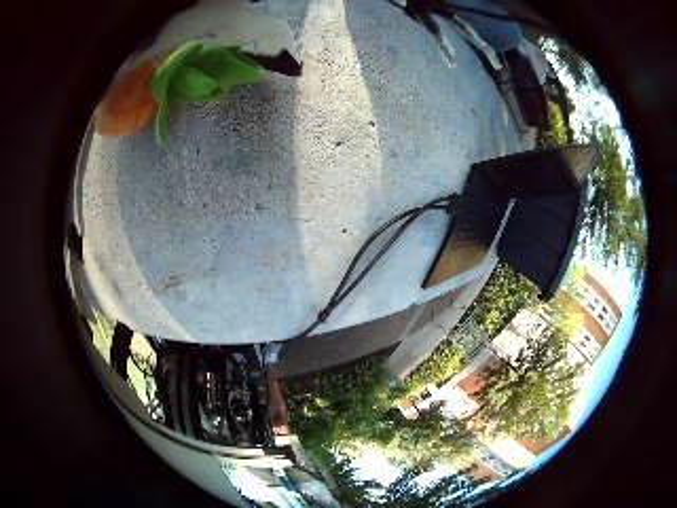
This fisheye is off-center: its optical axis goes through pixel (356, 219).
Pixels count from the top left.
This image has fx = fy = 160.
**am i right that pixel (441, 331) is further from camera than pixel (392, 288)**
Yes

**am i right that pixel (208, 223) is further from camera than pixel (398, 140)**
No

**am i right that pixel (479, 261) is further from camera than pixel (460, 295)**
No

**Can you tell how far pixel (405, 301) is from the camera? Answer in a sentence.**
Pixel (405, 301) lies at roughly 30.8 cm from the camera.

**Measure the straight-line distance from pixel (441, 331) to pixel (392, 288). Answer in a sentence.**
The actual distance between pixel (441, 331) and pixel (392, 288) is close to 380.0 cm.

